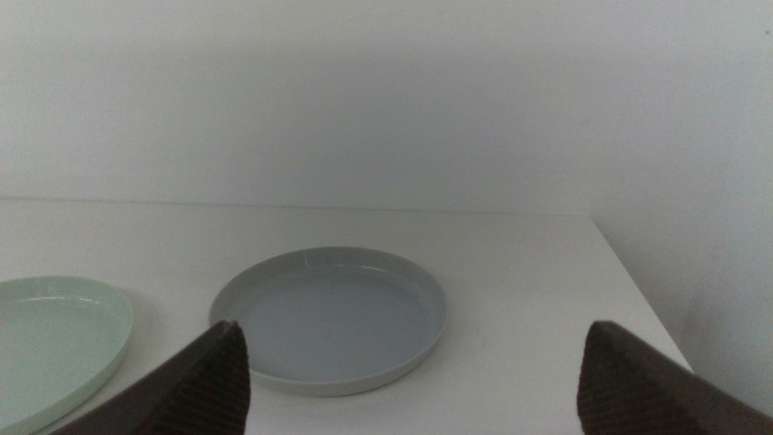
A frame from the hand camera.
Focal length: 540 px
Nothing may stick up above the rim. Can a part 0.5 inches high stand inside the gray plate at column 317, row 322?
Yes.
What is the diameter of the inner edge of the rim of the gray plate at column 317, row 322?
6.8 inches.
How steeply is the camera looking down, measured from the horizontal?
24°.
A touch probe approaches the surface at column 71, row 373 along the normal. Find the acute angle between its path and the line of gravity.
1°.
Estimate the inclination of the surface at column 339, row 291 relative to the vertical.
90°.
